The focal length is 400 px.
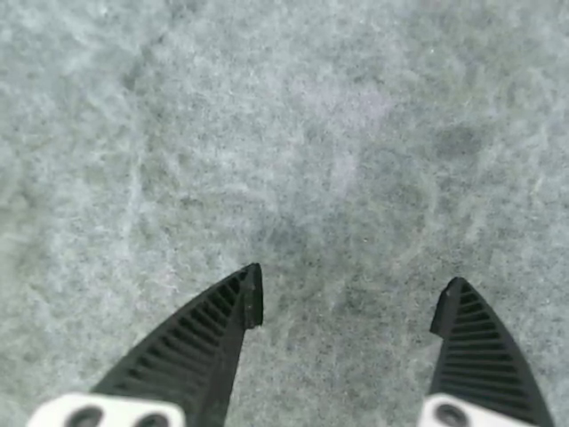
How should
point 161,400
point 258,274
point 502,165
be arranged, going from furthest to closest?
1. point 502,165
2. point 258,274
3. point 161,400

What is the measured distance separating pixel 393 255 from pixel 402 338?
31mm

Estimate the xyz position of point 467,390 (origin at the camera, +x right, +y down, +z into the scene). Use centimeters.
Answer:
(4.0, 3.9, 8.7)

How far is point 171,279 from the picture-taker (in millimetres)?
140

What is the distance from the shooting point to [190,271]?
0.462ft

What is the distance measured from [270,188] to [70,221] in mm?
69

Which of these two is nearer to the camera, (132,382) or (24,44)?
(132,382)

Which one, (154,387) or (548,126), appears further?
(548,126)

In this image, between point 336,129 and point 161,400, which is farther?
point 336,129

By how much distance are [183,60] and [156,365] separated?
99 millimetres

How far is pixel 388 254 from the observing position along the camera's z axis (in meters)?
0.15

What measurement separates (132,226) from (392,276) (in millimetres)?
94

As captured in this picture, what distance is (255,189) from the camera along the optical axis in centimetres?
14.2

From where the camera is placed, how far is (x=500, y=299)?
0.15 m

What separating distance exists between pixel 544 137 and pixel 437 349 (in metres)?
0.09

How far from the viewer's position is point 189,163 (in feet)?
0.46

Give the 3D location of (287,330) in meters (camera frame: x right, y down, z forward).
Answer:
(0.002, 0.043, 0.144)

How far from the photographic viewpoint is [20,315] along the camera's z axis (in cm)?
13.7

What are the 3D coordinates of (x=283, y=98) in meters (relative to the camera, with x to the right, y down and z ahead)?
(0.001, -0.039, 0.141)

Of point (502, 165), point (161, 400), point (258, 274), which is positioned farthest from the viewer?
point (502, 165)

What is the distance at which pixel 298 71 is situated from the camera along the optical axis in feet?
0.46

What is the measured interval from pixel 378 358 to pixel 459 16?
12.8cm

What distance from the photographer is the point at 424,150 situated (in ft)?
0.48
